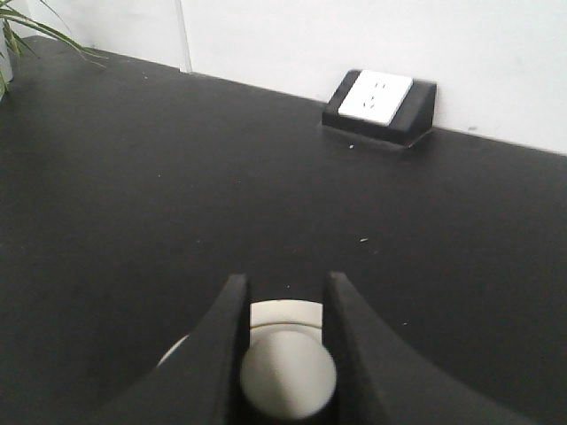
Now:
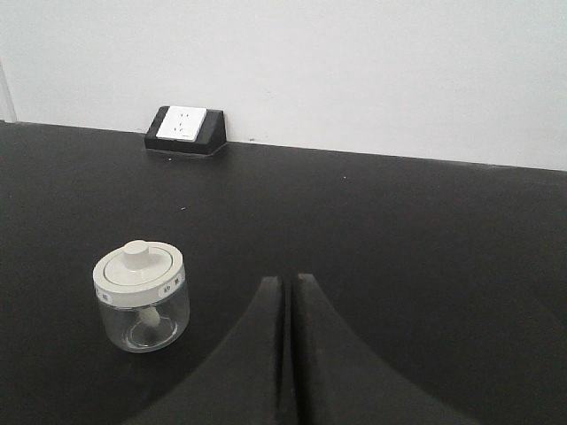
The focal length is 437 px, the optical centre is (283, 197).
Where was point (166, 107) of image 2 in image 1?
[357, 72]
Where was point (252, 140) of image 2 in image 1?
[472, 129]
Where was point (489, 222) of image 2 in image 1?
out of view
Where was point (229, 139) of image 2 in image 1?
[436, 124]
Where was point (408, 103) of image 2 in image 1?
out of view
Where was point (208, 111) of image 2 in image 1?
[415, 82]
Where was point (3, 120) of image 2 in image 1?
[178, 69]
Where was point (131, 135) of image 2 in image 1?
[308, 104]
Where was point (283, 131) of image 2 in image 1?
[529, 123]
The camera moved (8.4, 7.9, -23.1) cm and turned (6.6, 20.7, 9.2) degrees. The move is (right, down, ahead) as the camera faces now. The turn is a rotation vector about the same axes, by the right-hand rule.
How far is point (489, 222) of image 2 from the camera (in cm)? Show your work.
In image 1: out of view, so can't triangulate
Estimated depth ≈ 63.6 cm
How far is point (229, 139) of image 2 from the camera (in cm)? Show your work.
In image 1: (436, 124)
Lens distortion: small
Corrected for the turn = (436, 124) rotated by (-6.6, -20.7, -9.2) degrees = (263, 168)
Parallax in x = 263 − 229 = 34 px
Pixels from centre = 263 − 283 = -20 px
Depth = (focal length × move right − pixels from centre × move ahead) ÷ parallax = (437 × 8.4 − (-20) × (-23.1)) ÷ 34 = (3670.8 − 462) ÷ 34 = 3208.8 ÷ 34 = 94.4 cm
